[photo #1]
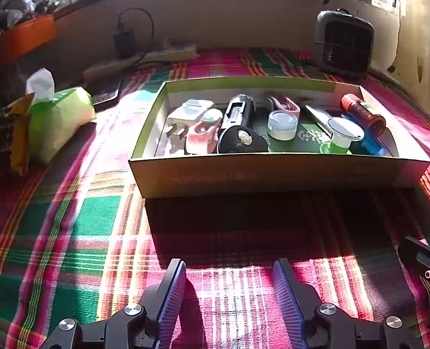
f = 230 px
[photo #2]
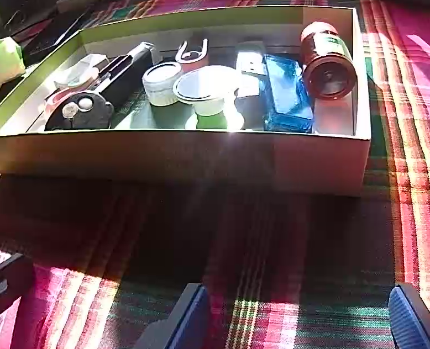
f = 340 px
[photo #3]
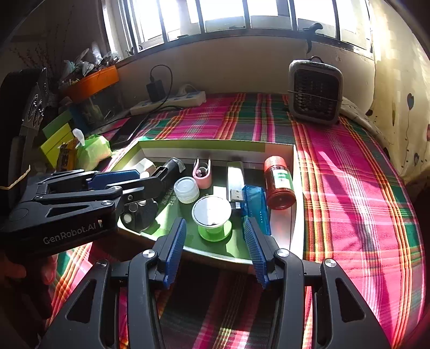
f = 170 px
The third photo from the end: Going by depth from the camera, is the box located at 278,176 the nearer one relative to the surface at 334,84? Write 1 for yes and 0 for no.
1

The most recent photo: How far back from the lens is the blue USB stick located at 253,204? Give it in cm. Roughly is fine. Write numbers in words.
Fifteen centimetres.

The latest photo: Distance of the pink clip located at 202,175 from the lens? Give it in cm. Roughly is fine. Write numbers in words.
Twenty centimetres.

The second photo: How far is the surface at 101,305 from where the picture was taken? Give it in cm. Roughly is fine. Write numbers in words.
Thirteen centimetres.

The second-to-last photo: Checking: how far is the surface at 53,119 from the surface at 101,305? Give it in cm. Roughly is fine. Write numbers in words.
Twelve centimetres.

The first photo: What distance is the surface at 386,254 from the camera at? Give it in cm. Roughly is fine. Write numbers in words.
Eleven centimetres.

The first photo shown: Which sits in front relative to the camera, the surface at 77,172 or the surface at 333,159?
The surface at 333,159.

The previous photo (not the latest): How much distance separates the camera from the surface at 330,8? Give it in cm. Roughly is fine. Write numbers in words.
Twenty-one centimetres.

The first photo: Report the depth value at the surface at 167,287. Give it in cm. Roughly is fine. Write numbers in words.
Nine centimetres.

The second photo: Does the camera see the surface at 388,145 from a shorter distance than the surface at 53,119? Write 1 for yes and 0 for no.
1

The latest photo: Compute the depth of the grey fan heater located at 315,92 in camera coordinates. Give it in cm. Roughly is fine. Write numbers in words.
Twenty-four centimetres.

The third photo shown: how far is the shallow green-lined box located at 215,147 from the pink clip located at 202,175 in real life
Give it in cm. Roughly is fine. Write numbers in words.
Four centimetres.

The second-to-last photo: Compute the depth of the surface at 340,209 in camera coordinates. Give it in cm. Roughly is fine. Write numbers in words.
Fourteen centimetres.

